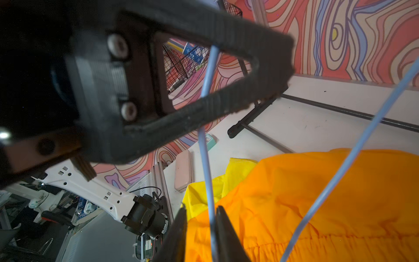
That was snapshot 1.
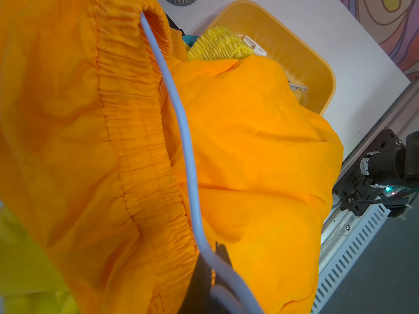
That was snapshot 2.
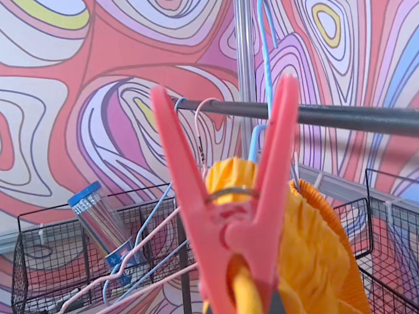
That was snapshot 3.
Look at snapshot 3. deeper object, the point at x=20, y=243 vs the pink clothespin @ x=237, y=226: point at x=20, y=243
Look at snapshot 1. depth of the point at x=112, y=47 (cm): 5.0
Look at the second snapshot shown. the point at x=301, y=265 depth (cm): 15.6
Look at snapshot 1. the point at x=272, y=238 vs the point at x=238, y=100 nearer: point at x=238, y=100
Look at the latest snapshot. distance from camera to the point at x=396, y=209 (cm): 48.8
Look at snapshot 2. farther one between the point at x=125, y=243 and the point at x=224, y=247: point at x=125, y=243
